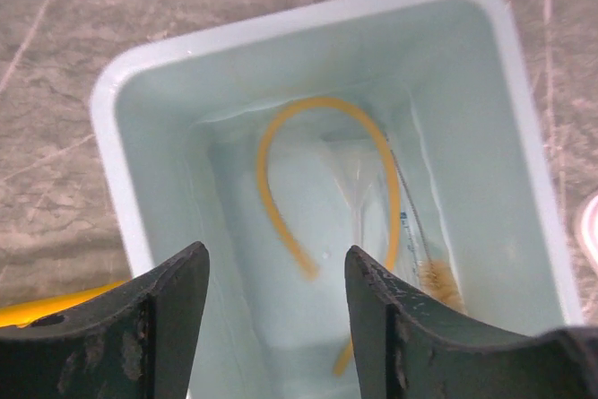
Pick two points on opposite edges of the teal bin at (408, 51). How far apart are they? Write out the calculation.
Real size ≈ 21.0 cm
Edge pixels: (129, 259), (544, 159)
Apparent size = √((544 − 129)² + (259 − 159)²) = 427 px
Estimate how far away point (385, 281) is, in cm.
10.4
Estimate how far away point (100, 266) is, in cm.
32.4
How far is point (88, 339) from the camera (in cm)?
6.2
